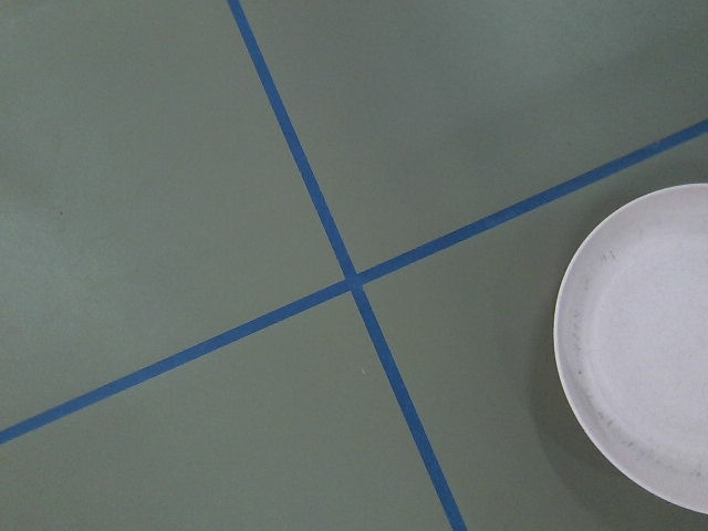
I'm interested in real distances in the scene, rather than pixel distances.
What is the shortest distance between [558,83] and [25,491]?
54.6 centimetres

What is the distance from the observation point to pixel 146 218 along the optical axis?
43.9cm

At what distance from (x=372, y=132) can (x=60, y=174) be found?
278mm

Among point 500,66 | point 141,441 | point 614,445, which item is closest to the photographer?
point 614,445

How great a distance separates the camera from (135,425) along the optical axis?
1.342ft

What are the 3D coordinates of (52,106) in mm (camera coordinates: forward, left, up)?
(467, 275, 147)

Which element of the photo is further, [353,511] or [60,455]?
[60,455]

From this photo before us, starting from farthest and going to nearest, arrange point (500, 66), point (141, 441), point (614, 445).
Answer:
point (500, 66) > point (141, 441) > point (614, 445)

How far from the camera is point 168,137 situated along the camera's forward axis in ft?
1.481

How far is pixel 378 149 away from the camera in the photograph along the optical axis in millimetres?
433

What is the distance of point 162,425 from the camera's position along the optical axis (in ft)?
1.336

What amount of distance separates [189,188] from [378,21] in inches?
8.72

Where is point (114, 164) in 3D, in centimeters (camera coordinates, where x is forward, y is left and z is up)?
(45.1, 21.1, 9.2)

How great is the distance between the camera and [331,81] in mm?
448

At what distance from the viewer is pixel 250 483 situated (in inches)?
15.50

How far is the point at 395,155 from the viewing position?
1.415ft

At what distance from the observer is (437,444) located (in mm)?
388

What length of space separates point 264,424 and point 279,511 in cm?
6.5

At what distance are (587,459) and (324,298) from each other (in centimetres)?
23.2

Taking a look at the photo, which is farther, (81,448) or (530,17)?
(530,17)

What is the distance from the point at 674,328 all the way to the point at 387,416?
0.743 ft

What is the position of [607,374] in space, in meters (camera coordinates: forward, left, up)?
(0.384, -0.189, -0.079)

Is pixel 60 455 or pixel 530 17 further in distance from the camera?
pixel 530 17
